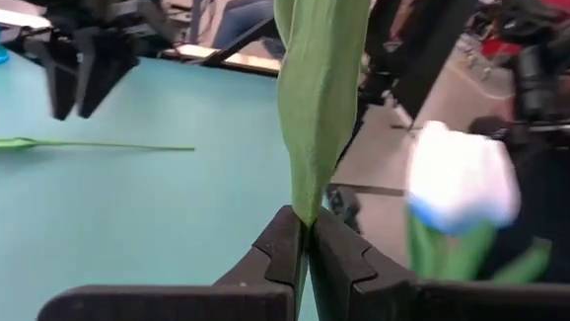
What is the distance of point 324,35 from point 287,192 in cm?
46.8

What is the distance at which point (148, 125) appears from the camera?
57.9 centimetres

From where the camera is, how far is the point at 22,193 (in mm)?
409

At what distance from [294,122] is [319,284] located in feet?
0.151

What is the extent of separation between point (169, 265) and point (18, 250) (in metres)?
0.170

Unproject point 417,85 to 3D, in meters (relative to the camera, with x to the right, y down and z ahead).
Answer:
(1.135, -0.642, 2.778)

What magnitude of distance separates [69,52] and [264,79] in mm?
556

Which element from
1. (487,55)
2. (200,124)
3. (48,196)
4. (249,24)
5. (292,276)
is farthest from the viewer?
(487,55)

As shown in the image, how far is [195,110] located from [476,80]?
4628 millimetres

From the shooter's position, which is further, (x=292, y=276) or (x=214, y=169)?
(x=214, y=169)

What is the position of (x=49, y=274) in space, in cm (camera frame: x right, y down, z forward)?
(-26.3, 12.7, 34.4)

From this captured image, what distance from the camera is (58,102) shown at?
12.00 inches

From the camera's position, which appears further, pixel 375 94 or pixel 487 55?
pixel 487 55

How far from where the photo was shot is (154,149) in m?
0.536

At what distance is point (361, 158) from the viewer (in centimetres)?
239.8

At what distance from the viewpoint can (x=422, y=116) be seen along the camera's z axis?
10.074 ft

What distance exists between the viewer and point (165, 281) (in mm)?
373

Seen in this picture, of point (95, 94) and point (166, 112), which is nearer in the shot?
point (95, 94)

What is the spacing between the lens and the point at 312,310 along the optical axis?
39.4 centimetres

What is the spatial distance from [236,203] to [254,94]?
0.355m

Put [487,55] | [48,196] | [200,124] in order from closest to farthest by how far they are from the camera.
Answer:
[48,196] < [200,124] < [487,55]

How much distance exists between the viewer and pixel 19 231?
0.370 meters

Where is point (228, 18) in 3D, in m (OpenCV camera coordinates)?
(-0.383, -0.955, 2.149)
